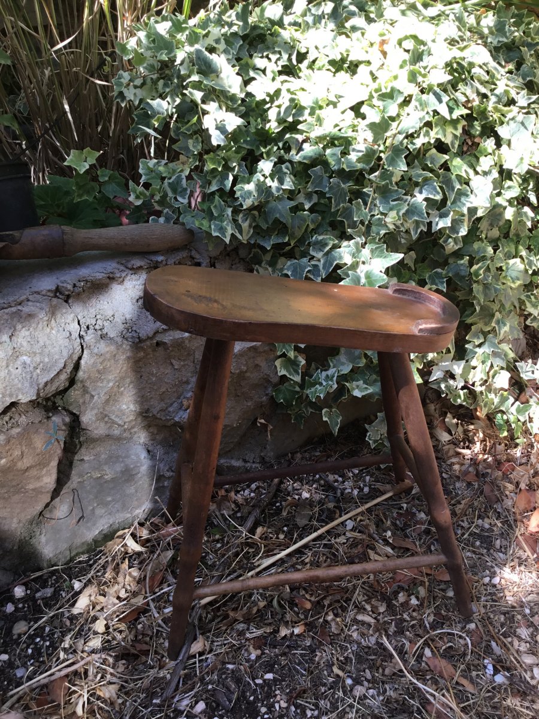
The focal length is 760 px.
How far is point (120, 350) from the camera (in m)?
1.09
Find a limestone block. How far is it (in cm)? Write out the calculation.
Pixel: (163, 385)
Edge pixels: (65, 394), (276, 378)
Size in pixels = √((276 − 65)² + (394 − 378)²) = 212 px
Real size ≈ 31.9 cm
Depth = focal length × real size / size in pixels = 760 × 31.9 / 212 = 114.4 cm
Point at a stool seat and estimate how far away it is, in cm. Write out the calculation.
Pixel: (299, 311)
Edge pixels: (146, 296), (456, 324)
Size in pixels = √((456 − 146)² + (324 − 296)²) = 311 px
Real size ≈ 35.6 cm
Depth = focal length × real size / size in pixels = 760 × 35.6 / 311 = 87.0 cm
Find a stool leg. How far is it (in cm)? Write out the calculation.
Pixel: (200, 488)
Edge pixels: (172, 658), (223, 341)
Size in pixels = √((223 − 172)² + (658 − 341)²) = 321 px
Real size ≈ 37.7 cm
Depth = focal length × real size / size in pixels = 760 × 37.7 / 321 = 89.3 cm
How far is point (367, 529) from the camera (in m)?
1.18
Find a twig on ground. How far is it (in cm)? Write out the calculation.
Pixel: (330, 526)
Edge pixels: (245, 575), (410, 482)
Size in pixels = √((410 − 245)² + (575 − 482)²) = 189 px
Real size ≈ 29.9 cm
Depth = focal length × real size / size in pixels = 760 × 29.9 / 189 = 120.2 cm
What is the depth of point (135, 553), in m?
1.13
